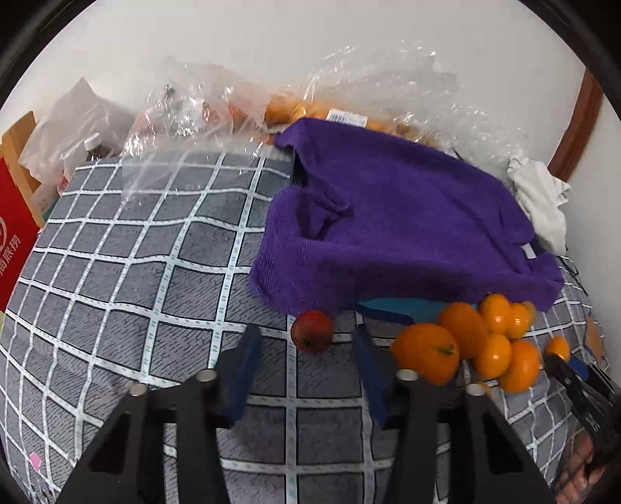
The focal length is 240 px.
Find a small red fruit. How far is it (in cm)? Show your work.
Location: (313, 330)
Edge pixels: (290, 331), (333, 331)
Span in pixels = 333 - 290 = 43 px
Physical span ≈ 2.3 cm
Distance from the camera = focal length · physical span / span in pixels = 240 · 2.3 / 43 = 12.8 cm
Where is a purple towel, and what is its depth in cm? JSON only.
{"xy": [392, 229], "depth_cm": 19.4}
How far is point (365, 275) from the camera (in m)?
0.134
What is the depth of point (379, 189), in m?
0.227
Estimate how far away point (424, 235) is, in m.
0.198
